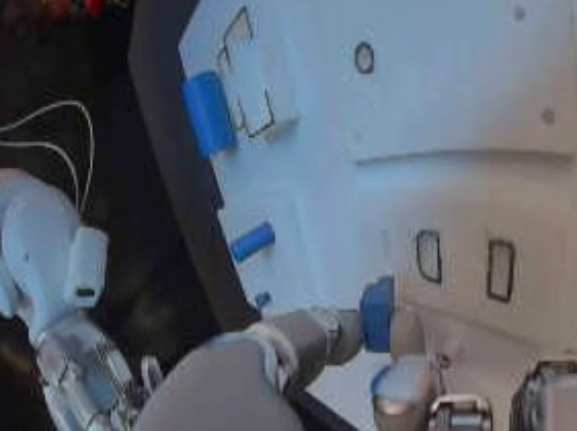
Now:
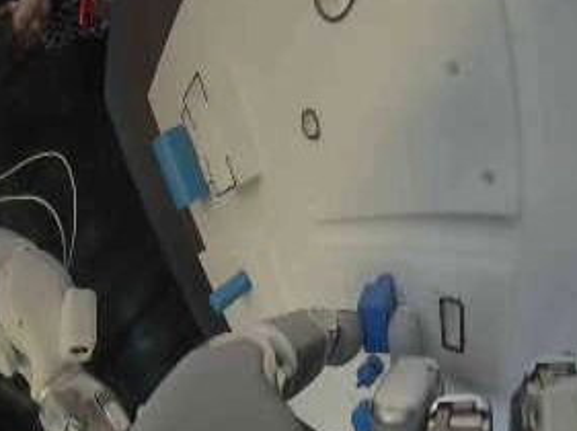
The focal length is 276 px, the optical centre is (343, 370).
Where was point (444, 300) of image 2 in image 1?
[494, 243]
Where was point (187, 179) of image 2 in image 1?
[216, 124]
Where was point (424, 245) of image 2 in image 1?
[475, 186]
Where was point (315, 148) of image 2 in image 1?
[367, 83]
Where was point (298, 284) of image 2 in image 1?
[328, 234]
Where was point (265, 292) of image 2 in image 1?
[288, 244]
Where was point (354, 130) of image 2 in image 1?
[412, 64]
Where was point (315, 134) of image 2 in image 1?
[368, 68]
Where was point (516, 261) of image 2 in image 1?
[569, 208]
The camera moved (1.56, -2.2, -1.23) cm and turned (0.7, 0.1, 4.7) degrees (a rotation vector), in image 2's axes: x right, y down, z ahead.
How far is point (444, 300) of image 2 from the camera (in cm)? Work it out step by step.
Match in image 1: (494, 243)
Lens distortion: too large to triangulate
Depth by eye ≈ 11.7 cm
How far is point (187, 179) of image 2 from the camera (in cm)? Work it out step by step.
Match in image 1: (216, 124)
Lens distortion: too large to triangulate
Depth by eye ≈ 20.0 cm
